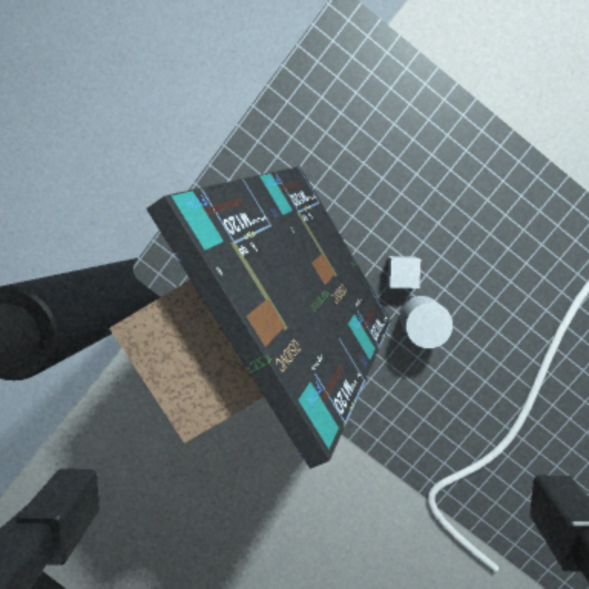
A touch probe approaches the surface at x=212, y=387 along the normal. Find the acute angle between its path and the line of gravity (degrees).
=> 0°
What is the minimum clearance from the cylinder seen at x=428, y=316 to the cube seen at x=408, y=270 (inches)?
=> 0.4 inches
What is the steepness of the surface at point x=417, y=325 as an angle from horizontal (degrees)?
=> 0°
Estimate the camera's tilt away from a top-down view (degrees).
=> 8°
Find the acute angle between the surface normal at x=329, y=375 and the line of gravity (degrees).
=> 73°
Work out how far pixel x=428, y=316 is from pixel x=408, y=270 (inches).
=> 1.8 inches
